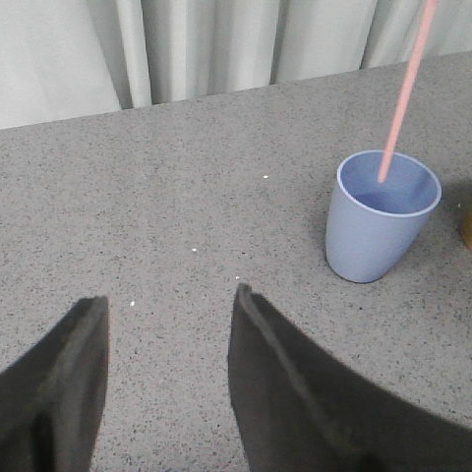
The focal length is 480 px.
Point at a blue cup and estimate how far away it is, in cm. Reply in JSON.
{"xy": [376, 220], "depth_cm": 36.9}
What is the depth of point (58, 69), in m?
0.584
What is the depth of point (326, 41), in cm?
66.5
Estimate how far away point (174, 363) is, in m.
0.399
